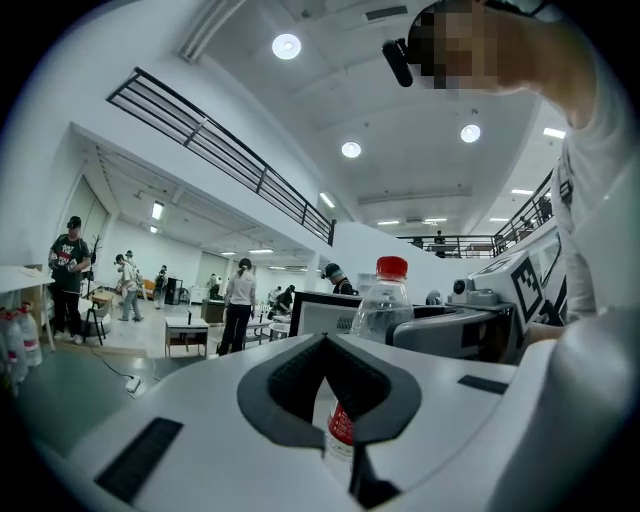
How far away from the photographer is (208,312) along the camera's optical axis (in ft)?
11.381

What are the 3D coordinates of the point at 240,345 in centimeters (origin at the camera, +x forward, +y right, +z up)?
(201.0, -129.2, -135.2)

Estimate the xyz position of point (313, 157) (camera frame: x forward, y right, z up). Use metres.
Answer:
(3.824, -0.278, 2.882)

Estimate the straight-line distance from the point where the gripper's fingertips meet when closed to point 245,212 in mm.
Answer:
2716

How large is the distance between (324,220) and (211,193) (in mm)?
3498

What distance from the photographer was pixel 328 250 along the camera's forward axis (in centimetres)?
476.3

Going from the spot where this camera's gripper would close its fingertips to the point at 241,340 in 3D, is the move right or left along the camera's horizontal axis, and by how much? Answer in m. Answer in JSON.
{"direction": "left", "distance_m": 1.286}

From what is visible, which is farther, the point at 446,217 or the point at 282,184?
the point at 446,217

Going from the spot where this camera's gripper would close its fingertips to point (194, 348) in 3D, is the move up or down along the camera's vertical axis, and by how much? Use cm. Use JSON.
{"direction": "down", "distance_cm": 136.6}

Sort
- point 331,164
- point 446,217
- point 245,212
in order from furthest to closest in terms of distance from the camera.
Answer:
point 446,217
point 331,164
point 245,212

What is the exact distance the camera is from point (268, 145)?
9.402ft

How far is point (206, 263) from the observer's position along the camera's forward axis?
4.977 meters

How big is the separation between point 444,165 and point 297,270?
260.19 inches

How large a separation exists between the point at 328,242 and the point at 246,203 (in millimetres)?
3025

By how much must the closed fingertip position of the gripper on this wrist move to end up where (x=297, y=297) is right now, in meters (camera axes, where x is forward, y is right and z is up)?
(0.268, -0.074, -0.045)

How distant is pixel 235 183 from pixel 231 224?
4.771ft

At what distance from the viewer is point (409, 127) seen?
2.953 metres

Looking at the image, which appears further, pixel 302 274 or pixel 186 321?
pixel 302 274

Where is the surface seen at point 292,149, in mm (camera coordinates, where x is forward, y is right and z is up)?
(3511, -826, 2943)

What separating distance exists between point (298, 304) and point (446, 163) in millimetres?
5979

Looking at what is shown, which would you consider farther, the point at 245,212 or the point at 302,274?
the point at 302,274

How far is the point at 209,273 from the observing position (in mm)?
5050

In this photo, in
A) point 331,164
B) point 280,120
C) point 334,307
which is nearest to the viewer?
point 334,307

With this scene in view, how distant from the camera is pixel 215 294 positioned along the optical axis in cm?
488.3

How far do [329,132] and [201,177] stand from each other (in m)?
3.645

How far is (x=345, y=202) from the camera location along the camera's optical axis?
18.975 ft

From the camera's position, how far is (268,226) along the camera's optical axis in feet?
9.160
